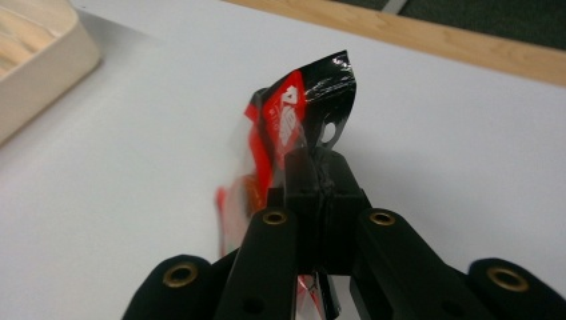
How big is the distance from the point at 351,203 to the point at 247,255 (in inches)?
1.31

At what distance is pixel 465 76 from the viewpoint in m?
0.27

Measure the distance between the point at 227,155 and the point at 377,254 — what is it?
0.665ft

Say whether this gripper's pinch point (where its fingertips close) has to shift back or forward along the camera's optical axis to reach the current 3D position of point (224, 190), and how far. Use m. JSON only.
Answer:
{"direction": "forward", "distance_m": 0.123}

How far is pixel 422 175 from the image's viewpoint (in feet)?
0.73

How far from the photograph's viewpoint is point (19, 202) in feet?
0.81

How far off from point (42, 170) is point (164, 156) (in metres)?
0.12

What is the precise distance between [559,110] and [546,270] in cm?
14.0

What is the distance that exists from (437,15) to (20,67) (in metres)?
1.44

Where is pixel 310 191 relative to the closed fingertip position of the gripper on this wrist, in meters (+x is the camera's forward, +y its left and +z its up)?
(-0.031, 0.001, -0.002)

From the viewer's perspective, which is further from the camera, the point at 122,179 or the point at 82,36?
the point at 82,36

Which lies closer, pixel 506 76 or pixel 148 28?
pixel 506 76

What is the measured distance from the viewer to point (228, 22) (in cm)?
35.0

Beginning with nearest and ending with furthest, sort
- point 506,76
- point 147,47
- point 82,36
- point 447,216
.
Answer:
point 447,216, point 506,76, point 82,36, point 147,47

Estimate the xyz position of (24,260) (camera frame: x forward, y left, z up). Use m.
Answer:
(0.220, 0.196, -0.077)

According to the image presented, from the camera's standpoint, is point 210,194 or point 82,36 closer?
point 210,194

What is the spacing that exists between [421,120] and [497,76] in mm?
90

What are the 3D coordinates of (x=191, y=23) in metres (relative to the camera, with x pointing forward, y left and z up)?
(0.357, 0.112, 0.168)

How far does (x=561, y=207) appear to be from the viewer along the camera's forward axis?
200mm

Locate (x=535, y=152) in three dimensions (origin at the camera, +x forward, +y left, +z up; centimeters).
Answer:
(22.2, -19.6, 0.5)

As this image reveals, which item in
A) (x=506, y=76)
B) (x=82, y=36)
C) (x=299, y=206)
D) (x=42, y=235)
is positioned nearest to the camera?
(x=299, y=206)

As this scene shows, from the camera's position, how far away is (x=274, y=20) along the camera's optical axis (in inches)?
13.45

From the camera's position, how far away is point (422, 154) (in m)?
0.23

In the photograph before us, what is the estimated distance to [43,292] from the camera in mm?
206

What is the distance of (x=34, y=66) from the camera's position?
10.49 inches

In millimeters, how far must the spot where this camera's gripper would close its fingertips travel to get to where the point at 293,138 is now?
17

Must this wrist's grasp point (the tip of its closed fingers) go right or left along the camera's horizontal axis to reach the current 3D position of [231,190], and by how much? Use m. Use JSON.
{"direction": "left", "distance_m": 0.050}
